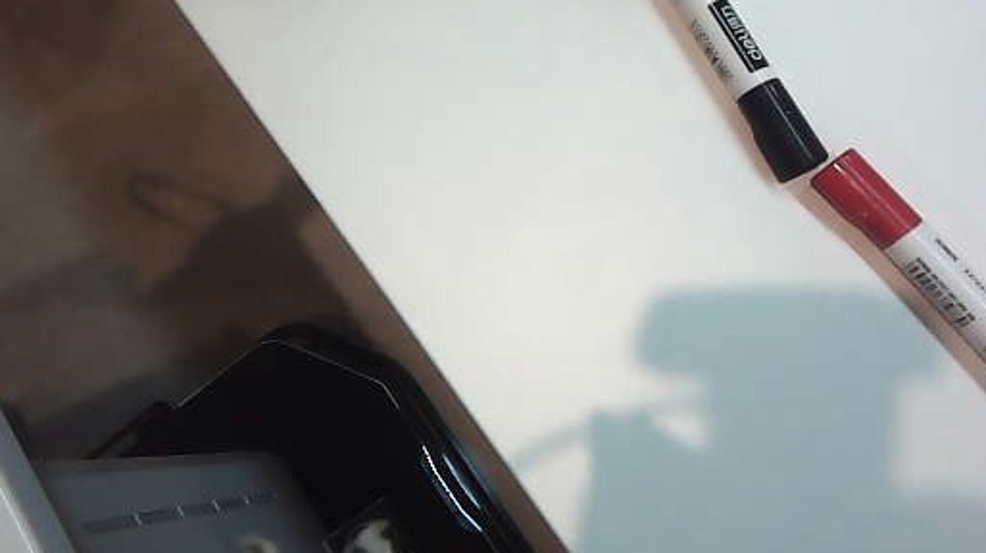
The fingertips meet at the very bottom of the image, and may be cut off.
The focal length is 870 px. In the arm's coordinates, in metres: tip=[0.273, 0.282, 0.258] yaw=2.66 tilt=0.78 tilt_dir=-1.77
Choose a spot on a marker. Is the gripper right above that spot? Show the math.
Marker: at (783, 135)
Where the gripper would land: (546, 436)
Gap right in the picture ≈ 0.079 m
Gap up in the picture ≈ 0.099 m
Picture right, in the arm's axes = (cos(yaw), sin(yaw)) = (cos(2.66), sin(2.66)) = (-0.886, 0.463)
Picture up, in the arm's axes = (-sin(yaw), cos(yaw)) = (-0.463, -0.886)
Move = gap right * picture right + gap up * picture up = 0.079 * (-0.886, 0.463) + 0.099 * (-0.463, -0.886) = (-0.116, -0.051) m
Target = tip + move = (0.273, 0.282) + (-0.116, -0.051) = (0.157, 0.231) m
Distance to move = sqrt((-0.116)^2 + (-0.051)^2) = 0.127 m
Lined up (within 0.02 m)? 0.127 >= 0.02, so no
